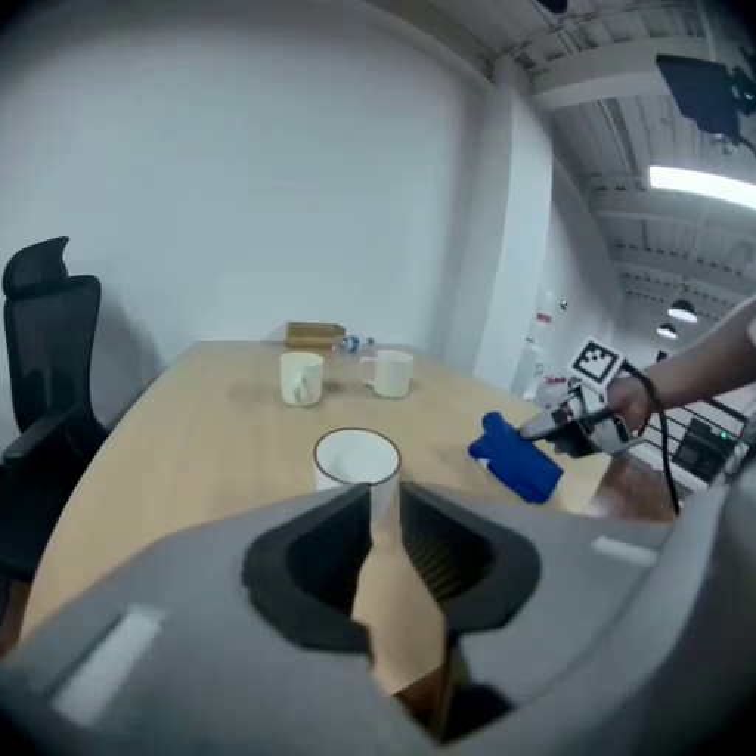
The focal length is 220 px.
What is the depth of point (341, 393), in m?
0.513
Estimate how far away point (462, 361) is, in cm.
121.4
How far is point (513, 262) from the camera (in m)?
1.001
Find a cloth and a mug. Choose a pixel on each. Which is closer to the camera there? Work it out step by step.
Cloth: at (511, 458), depth: about 28.8 cm
Mug: at (301, 368), depth: about 39.5 cm
Compare the depths: 28.8 < 39.5
Closer to the camera: cloth
